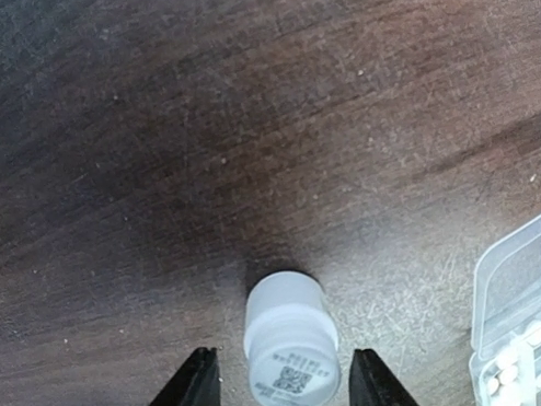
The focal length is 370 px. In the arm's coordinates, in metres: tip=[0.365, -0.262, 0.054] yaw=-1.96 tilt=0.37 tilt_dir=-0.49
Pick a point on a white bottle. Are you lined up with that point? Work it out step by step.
White bottle: at (289, 328)
Going straight down, the gripper lands at: (285, 367)
Error right in the picture: about 0.000 m
Error up in the picture: about 0.012 m
Picture right, in the arm's axes = (cos(yaw), sin(yaw)) = (cos(-1.96), sin(-1.96)) = (-0.379, -0.925)
Picture up, in the arm's axes = (-sin(yaw), cos(yaw)) = (0.925, -0.379)
Move = error right * picture right + error up * picture up = 0.000 * (-0.379, -0.925) + 0.012 * (0.925, -0.379) = (0.011, -0.005) m
Target = tip + move = (0.365, -0.262) + (0.011, -0.005) = (0.376, -0.267) m
Length of the move = sqrt(0.011^2 + (-0.005)^2) = 0.012 m
Lined up (within 0.02 m)? 0.012 < 0.02, so yes
